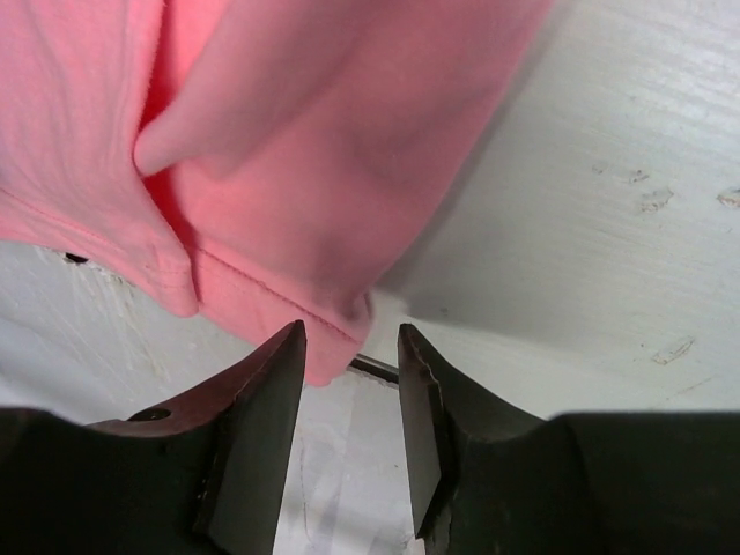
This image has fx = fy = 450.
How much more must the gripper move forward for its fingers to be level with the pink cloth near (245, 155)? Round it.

2 centimetres

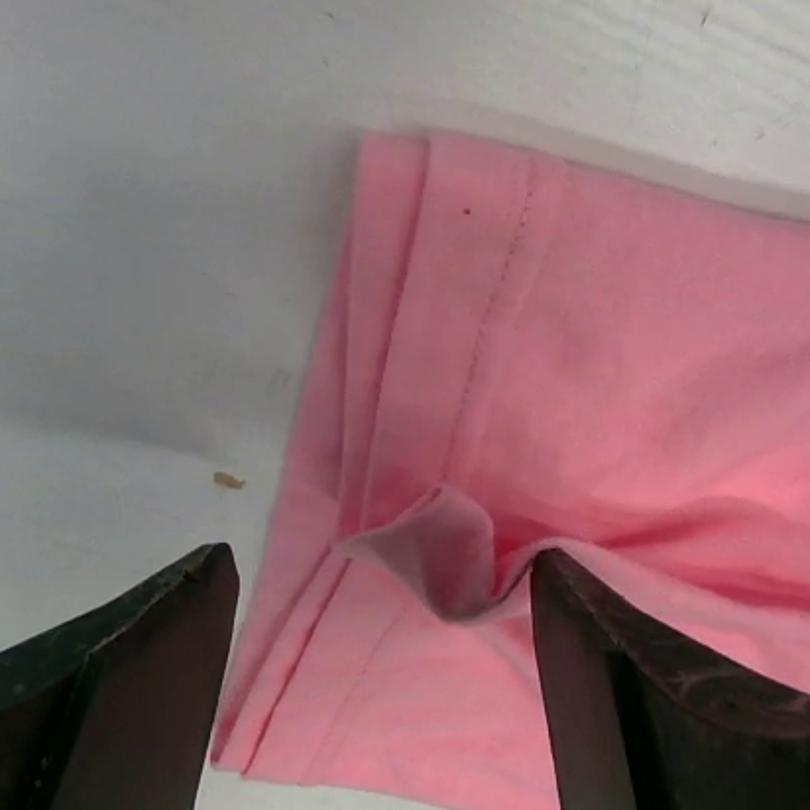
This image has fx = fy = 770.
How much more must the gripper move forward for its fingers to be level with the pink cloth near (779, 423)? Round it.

3 centimetres

